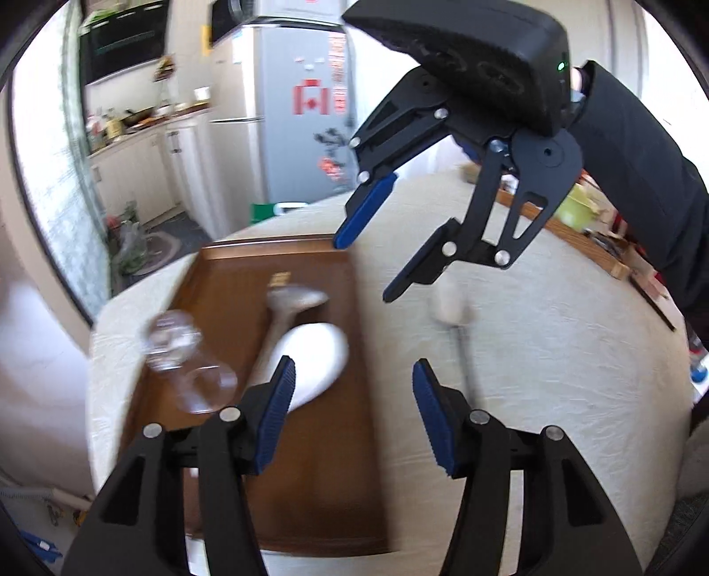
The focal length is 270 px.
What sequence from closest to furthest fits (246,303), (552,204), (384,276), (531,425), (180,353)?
(552,204)
(180,353)
(531,425)
(246,303)
(384,276)

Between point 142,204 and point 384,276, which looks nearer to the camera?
point 384,276

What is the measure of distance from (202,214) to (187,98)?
2.923 ft

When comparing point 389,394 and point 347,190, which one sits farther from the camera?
point 347,190

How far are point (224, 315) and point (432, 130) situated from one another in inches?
8.40

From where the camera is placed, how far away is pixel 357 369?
0.614 ft

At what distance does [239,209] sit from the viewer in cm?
96.7

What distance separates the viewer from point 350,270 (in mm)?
265

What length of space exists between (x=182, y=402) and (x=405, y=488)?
16.1 cm

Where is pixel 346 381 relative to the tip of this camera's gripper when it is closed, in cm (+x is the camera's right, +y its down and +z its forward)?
(-0.4, 2.7, 5.0)

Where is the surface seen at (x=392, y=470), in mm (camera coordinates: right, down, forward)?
(25, 109, 140)

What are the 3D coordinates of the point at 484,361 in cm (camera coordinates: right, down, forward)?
(10.8, 5.6, 19.8)

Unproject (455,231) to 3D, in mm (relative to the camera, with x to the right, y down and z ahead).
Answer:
(53, -31, 129)

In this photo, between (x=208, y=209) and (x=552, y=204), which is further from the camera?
(x=208, y=209)

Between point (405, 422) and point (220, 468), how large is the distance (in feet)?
0.456

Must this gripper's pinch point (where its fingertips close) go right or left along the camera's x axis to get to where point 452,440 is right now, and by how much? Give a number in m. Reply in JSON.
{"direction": "right", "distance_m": 0.030}

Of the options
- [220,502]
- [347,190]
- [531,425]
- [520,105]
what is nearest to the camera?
[220,502]

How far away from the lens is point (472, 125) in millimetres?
113

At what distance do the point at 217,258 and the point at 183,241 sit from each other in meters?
1.397

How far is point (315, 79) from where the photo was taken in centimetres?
66.0

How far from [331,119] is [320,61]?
0.221 m

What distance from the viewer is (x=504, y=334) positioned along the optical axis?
0.717ft

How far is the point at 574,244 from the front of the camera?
0.340m

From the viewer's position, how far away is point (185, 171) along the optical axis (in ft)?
3.753

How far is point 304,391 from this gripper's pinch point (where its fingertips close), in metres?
0.048

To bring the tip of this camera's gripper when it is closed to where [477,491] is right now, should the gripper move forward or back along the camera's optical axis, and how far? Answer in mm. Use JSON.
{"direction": "back", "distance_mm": 86}

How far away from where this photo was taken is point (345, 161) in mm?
940
